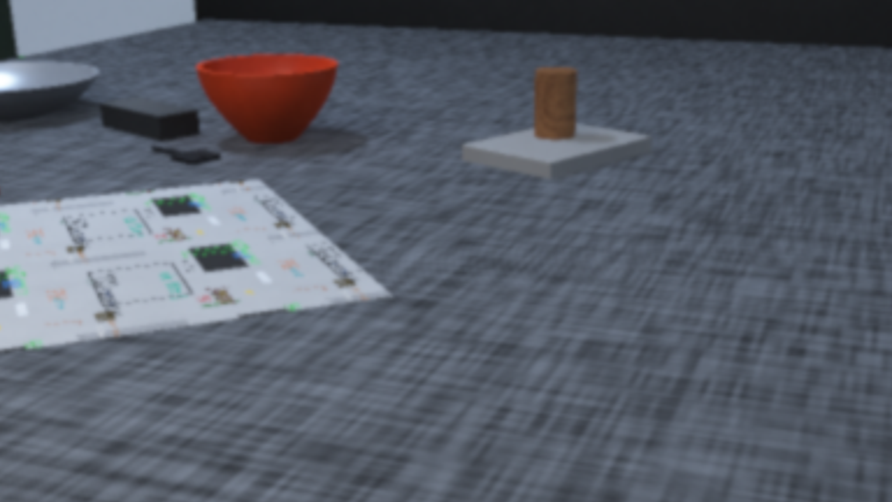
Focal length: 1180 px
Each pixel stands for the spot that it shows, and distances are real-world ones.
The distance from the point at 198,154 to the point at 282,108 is 5.7 cm.
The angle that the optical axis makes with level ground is 17°.
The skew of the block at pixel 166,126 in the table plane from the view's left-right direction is 44°.
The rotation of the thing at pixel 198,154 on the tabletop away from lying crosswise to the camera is 41°.
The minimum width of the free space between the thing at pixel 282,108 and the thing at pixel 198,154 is 2.8 cm.
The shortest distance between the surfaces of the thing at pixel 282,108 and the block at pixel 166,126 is 1.7 cm.
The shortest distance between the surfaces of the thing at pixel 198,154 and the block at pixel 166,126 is 2.3 cm.
